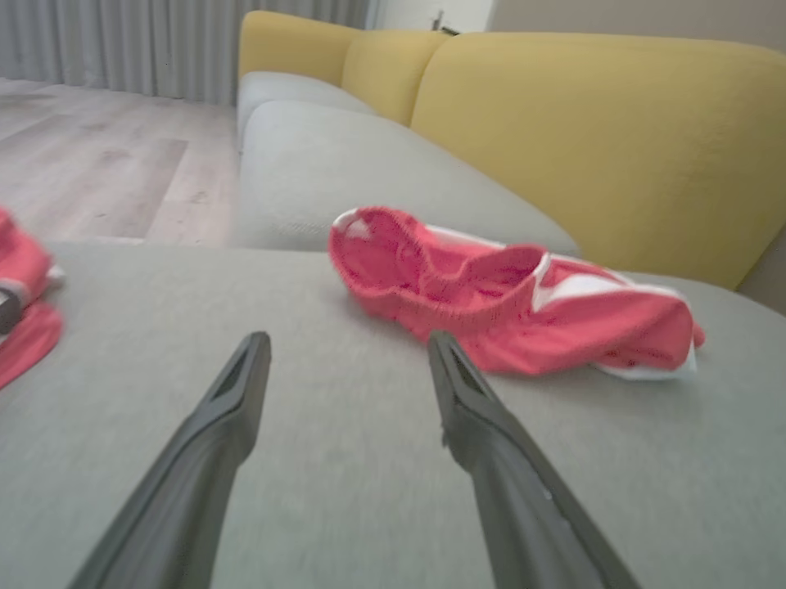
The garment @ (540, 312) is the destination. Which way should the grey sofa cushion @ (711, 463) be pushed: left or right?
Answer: left
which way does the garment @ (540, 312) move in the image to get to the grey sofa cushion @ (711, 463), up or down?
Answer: down
